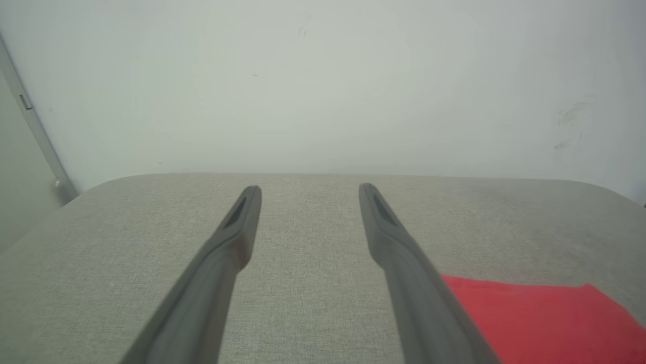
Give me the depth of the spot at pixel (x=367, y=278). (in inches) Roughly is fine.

The spot at pixel (x=367, y=278) sits about 11 inches away.

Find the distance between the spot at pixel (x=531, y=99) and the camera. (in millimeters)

The spot at pixel (x=531, y=99) sits about 619 millimeters away.

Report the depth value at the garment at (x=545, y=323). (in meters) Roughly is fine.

Approximately 0.23 meters.

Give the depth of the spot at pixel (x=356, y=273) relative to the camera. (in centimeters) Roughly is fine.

The camera is 28 centimeters from the spot at pixel (x=356, y=273).

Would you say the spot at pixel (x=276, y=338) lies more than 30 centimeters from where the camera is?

No.

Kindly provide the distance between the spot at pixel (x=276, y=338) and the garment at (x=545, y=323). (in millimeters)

That's roughly 261 millimeters.

